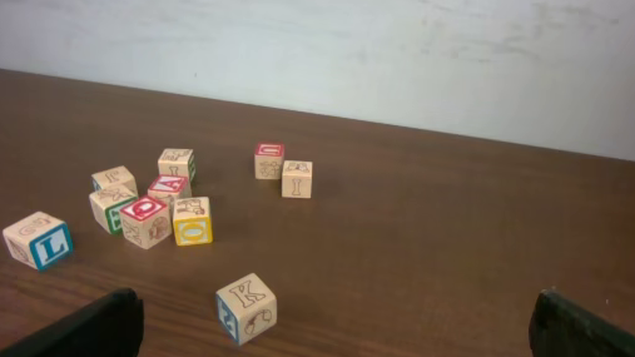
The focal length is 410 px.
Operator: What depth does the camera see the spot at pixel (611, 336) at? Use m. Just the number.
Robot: 0.069
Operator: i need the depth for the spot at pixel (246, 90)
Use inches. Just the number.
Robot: 26.0
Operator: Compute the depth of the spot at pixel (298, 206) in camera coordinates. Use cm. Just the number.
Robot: 43.4
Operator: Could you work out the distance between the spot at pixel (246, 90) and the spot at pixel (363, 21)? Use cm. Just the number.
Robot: 22.0
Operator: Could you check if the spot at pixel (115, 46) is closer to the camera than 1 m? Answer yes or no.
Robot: Yes.
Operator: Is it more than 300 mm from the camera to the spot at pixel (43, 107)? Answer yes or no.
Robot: Yes.
